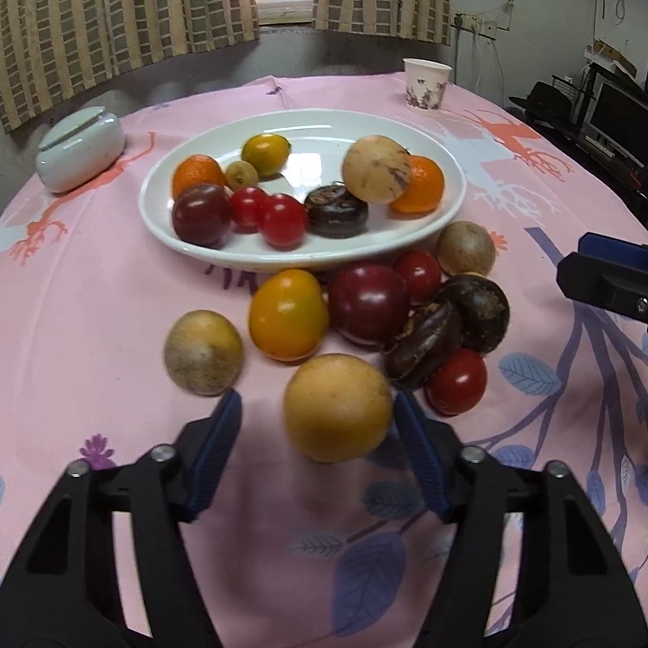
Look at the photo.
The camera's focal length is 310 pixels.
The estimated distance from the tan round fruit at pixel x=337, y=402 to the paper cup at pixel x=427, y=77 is 44.5 centimeters.
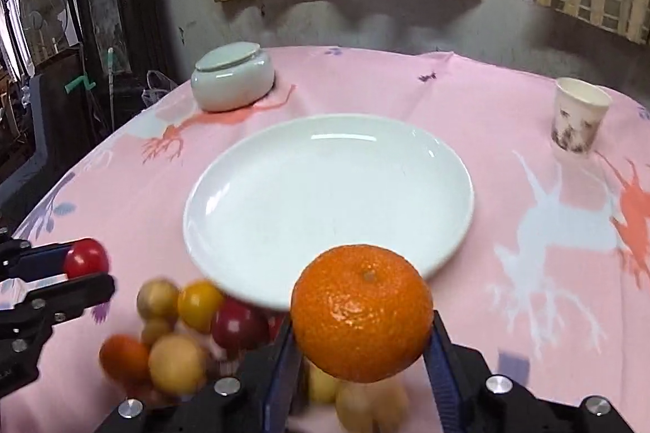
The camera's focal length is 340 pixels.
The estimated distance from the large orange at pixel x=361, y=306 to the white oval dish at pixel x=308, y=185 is 25.2 centimeters.
